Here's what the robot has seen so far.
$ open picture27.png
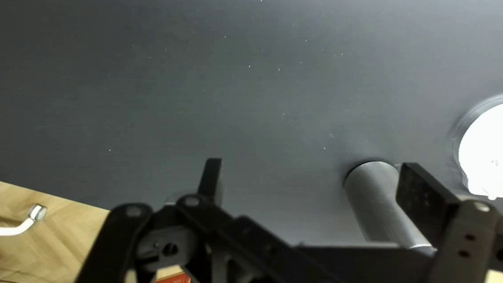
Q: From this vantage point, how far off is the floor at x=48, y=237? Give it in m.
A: about 1.619 m
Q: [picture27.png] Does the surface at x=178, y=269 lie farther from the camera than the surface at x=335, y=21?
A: yep
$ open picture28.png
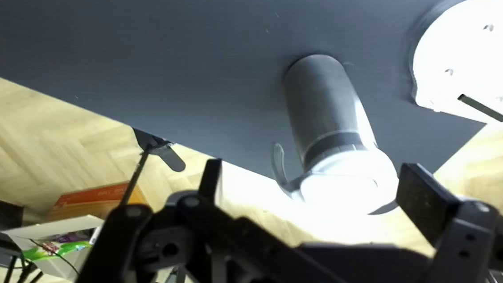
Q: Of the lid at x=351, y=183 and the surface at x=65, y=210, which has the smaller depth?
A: the lid at x=351, y=183
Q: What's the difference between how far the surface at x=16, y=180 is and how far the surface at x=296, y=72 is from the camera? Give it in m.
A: about 1.178 m
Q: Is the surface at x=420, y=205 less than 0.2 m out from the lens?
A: yep
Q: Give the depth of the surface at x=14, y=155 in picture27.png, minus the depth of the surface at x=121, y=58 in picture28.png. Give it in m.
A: 0.084 m
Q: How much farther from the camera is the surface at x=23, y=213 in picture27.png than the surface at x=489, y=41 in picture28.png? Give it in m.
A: 1.117 m
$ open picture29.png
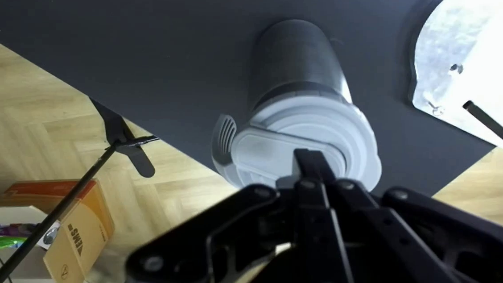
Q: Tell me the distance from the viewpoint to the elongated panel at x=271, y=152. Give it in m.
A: about 0.202 m
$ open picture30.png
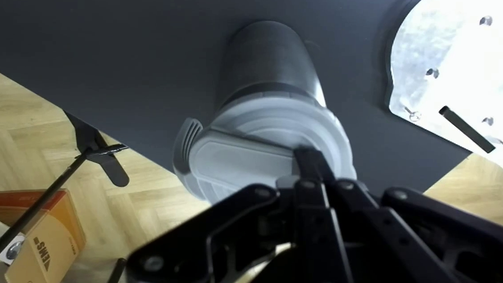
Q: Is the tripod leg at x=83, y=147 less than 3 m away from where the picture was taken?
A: yep
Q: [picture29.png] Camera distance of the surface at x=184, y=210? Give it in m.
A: about 1.557 m
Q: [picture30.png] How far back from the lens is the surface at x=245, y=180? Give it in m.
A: about 0.184 m
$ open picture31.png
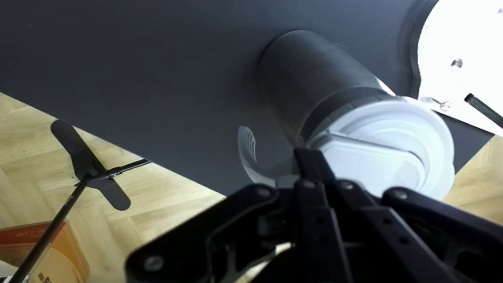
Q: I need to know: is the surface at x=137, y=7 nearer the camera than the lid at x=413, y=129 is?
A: nope
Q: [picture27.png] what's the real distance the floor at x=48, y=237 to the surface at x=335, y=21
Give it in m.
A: about 1.735 m
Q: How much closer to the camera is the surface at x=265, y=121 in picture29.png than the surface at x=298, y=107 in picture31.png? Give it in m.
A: 0.033 m
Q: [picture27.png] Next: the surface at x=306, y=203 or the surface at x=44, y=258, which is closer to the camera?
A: the surface at x=306, y=203
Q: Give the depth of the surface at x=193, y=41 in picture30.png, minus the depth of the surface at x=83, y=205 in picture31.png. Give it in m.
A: -0.972 m
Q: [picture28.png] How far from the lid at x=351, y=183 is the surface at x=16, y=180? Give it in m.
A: about 1.854 m
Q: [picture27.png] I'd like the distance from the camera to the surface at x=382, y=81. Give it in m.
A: about 0.496 m
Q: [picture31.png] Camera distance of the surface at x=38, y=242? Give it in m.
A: about 0.900 m
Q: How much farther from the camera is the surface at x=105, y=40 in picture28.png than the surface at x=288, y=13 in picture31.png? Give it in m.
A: 0.098 m
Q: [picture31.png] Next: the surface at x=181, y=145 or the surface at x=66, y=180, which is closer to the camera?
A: the surface at x=181, y=145
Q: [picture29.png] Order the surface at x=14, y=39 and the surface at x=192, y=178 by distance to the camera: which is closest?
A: the surface at x=14, y=39
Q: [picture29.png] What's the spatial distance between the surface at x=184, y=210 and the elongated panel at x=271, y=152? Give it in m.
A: about 1.432 m
